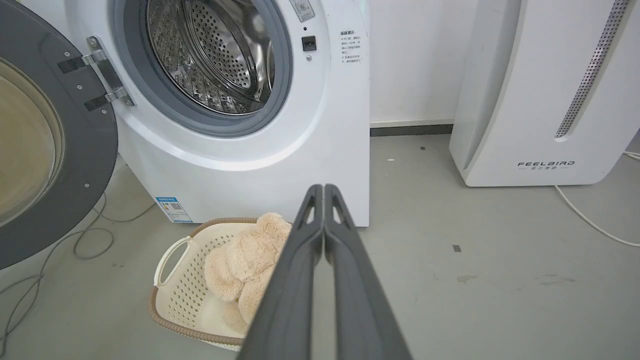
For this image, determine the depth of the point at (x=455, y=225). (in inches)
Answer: 26 inches
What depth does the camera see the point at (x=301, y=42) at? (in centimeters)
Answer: 40 centimeters
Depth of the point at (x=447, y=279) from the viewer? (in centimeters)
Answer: 56 centimeters
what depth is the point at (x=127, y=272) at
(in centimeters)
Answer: 68 centimeters
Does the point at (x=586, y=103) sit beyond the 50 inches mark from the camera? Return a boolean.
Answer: False
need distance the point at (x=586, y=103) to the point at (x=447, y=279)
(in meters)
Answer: 0.50 meters
